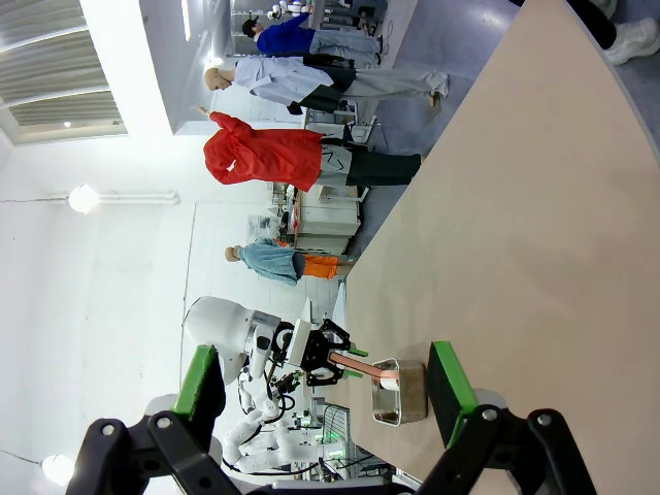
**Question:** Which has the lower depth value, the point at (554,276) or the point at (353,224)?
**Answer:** point at (554,276)

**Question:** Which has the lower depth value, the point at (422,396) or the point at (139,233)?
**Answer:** point at (422,396)

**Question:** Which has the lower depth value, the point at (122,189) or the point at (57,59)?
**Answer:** point at (57,59)

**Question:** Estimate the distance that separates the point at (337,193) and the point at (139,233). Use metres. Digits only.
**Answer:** 2.78

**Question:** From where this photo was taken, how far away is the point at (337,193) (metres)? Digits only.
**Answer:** 5.01

